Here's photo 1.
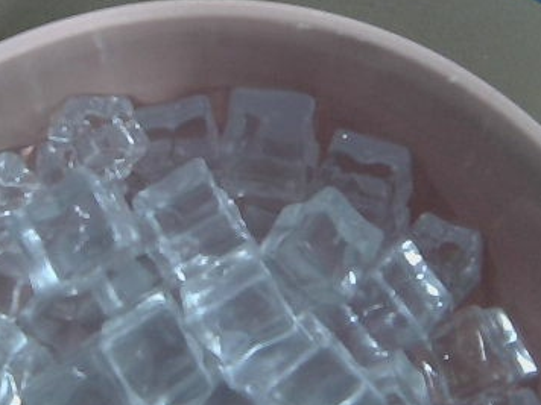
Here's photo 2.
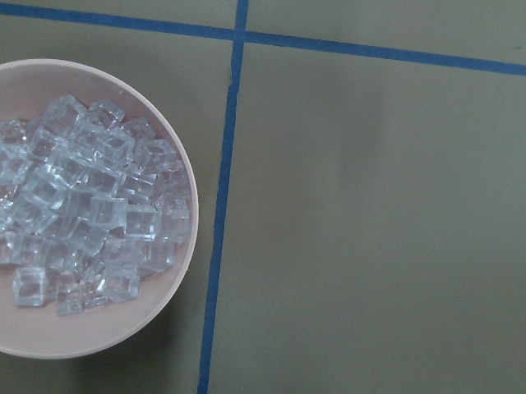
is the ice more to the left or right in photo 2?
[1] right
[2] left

2

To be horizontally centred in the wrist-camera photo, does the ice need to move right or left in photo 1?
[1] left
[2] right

1

